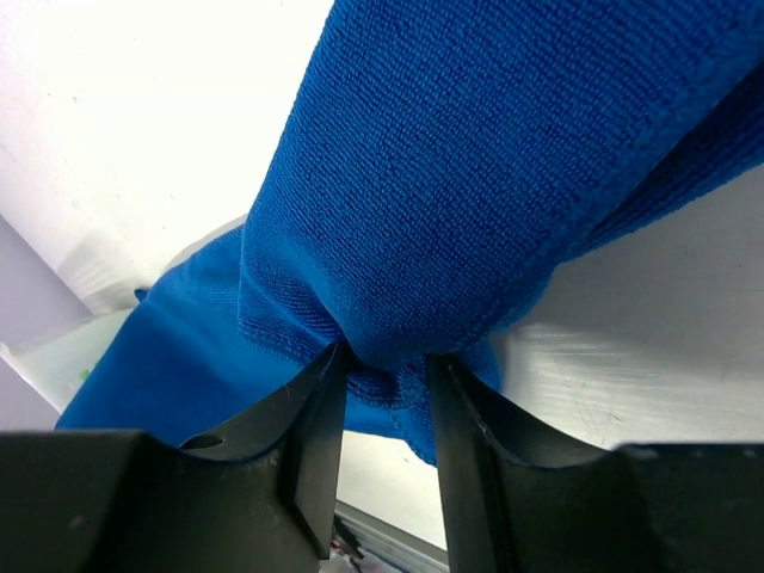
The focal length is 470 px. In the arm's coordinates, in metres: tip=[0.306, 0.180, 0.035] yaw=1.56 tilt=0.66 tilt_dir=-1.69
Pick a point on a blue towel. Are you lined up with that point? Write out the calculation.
Blue towel: pixel (470, 143)
Going straight down, the gripper lands at: (387, 350)
Offset right in the image ≈ 0.021 m
Offset up in the image ≈ 0.080 m
Image right, in the arm's axes = (cos(yaw), sin(yaw)) = (cos(1.56), sin(1.56)) = (0.011, 1.000)
Image up, in the arm's axes = (-sin(yaw), cos(yaw)) = (-1.000, 0.011)
Move = offset right × image right + offset up × image up = 0.021 × (0.011, 1.000) + 0.080 × (-1.000, 0.011) = (-0.080, 0.022) m
New position = tip + move = (0.306, 0.180) + (-0.080, 0.022) = (0.226, 0.202) m
Distance to move = √((-0.080)² + 0.022²) = 0.083 m
Lined up (within 0.02 m)? 0.083 ≥ 0.02, so no
